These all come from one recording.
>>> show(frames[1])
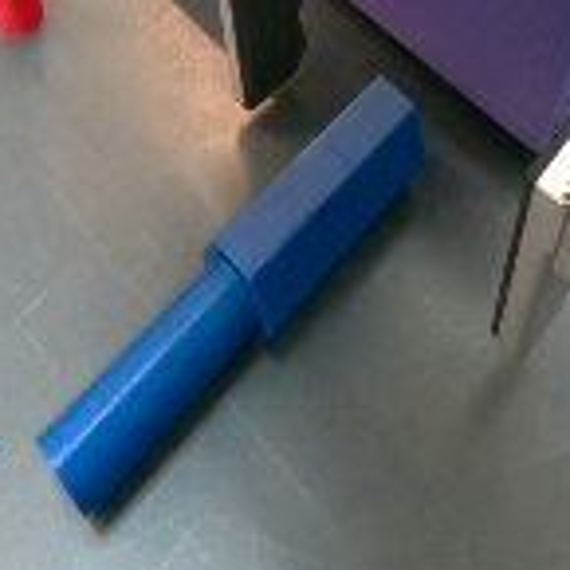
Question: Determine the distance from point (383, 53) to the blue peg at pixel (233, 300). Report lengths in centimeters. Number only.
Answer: 8.9

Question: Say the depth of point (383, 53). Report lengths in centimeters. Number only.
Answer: 18.6

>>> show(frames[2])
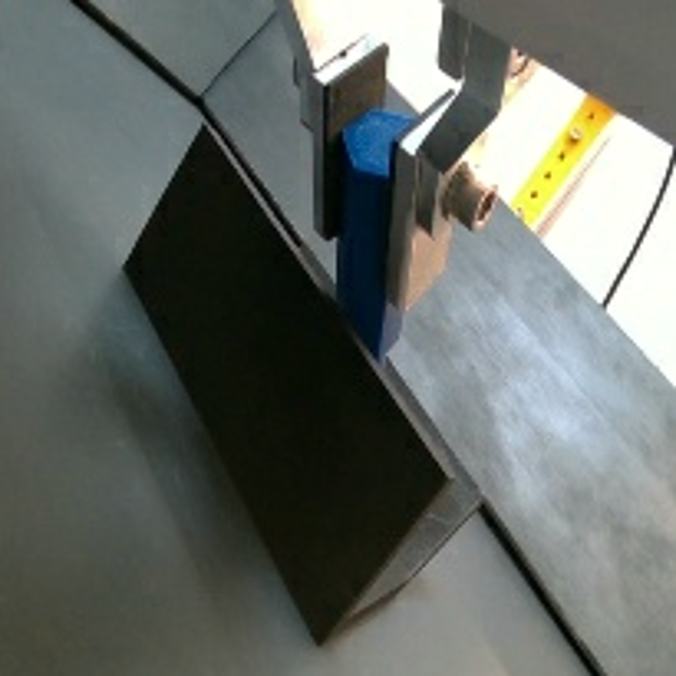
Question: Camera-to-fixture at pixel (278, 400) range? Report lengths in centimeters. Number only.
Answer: 14.7

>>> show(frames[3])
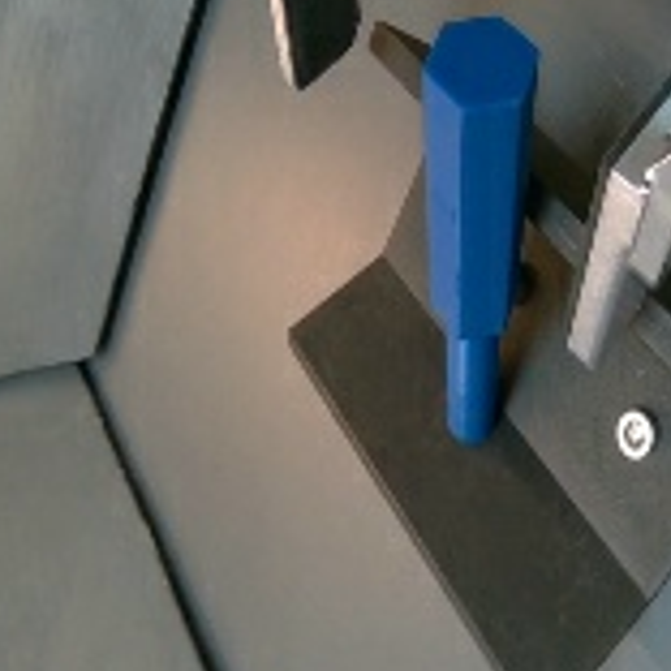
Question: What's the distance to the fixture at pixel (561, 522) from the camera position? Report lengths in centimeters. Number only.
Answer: 18.6

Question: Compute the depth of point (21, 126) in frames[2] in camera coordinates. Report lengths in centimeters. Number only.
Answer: 19.3

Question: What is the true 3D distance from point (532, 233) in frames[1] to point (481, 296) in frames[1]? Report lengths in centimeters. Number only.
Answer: 3.7

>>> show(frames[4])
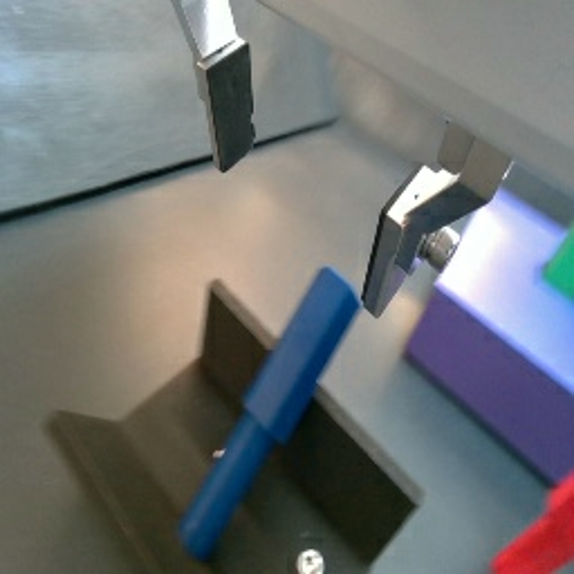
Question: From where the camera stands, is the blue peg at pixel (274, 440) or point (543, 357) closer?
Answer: blue peg at pixel (274, 440)

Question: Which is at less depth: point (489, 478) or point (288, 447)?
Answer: point (288, 447)

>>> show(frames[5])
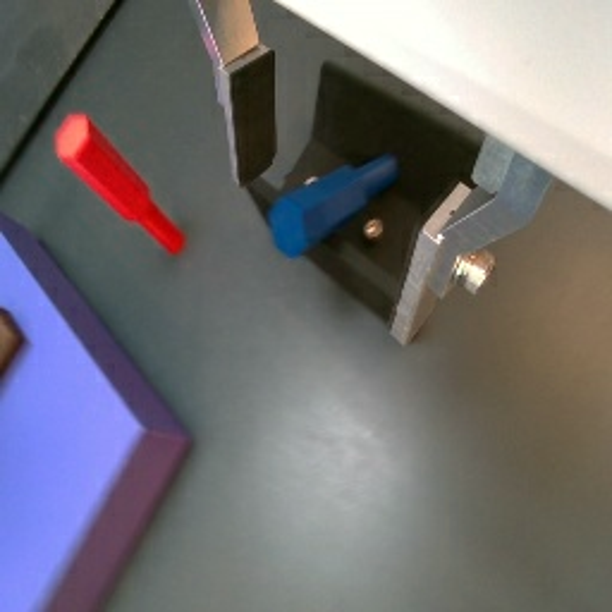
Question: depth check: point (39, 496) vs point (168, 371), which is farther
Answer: point (168, 371)

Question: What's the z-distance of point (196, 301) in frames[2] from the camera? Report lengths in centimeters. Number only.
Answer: 16.6

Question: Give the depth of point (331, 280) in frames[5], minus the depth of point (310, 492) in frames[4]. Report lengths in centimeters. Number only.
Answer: 7.8

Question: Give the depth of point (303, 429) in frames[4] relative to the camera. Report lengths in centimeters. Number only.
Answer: 16.3

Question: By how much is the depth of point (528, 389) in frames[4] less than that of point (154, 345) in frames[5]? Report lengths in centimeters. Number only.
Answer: 5.9

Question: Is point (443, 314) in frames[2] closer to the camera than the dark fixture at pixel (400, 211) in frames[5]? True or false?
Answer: False.

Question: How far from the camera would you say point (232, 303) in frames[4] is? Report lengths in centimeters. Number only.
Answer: 17.3

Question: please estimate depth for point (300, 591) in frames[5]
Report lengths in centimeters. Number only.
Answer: 20.9

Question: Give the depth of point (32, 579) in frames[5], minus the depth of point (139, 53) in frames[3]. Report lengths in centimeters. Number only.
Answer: -13.1

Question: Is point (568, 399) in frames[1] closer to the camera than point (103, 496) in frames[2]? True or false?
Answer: False.

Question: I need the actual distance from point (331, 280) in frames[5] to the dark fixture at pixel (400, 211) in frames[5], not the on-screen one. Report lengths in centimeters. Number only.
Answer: 5.6

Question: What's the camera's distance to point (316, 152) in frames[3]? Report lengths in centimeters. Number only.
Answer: 27.1

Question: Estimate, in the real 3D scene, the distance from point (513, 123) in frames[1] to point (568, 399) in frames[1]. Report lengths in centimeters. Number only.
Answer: 5.9

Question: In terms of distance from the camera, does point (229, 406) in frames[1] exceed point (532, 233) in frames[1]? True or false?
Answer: True.

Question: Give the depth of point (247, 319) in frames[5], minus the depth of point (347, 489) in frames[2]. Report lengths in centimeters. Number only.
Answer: 12.6

